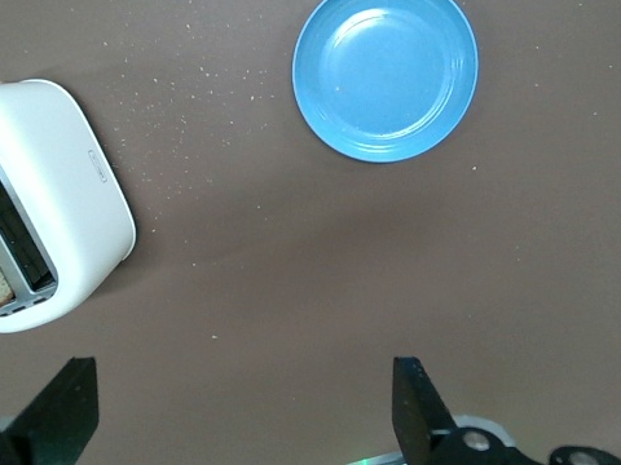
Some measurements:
Which half of the photo should I crop off to remove the toaster, left or right?
=> left
To keep a napkin apart from the toaster, which side of the photo, right or left, should it be placed on?
=> right
